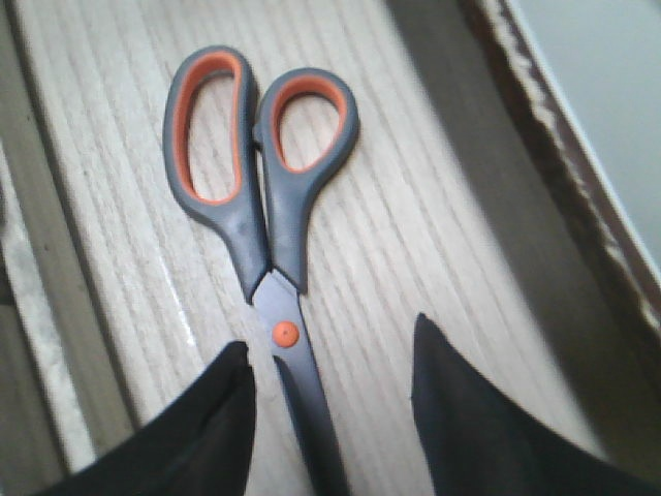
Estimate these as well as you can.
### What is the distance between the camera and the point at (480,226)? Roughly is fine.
roughly 8 inches

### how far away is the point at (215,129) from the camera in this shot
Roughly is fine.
roughly 8 inches

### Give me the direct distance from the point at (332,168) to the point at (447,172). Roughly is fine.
roughly 2 inches

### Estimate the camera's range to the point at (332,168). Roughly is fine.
roughly 8 inches

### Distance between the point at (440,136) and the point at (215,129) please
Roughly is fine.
roughly 4 inches

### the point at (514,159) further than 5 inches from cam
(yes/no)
yes

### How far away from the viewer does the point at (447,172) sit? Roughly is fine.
roughly 9 inches

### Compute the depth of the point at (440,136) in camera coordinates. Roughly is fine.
roughly 9 inches

